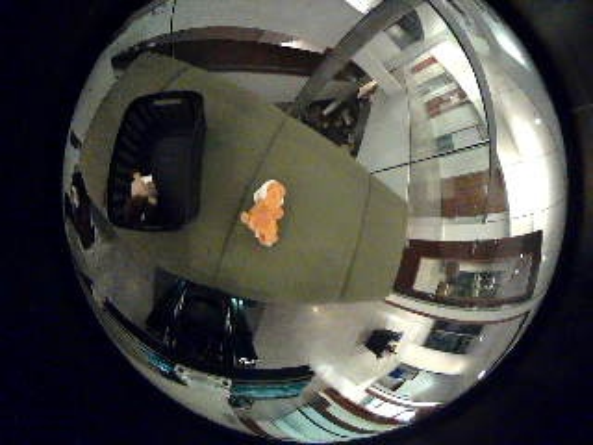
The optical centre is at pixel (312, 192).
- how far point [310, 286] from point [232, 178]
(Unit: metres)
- 0.52 m
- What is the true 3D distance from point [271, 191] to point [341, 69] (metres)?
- 5.73 m
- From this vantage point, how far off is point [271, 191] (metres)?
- 0.40 m
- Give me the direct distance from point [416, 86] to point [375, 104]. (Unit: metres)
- 1.73 m
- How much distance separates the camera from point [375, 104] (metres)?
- 4.55 m
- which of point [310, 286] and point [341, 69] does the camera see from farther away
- point [341, 69]
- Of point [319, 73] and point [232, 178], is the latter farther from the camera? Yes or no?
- no
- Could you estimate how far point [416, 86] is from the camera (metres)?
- 3.11 m
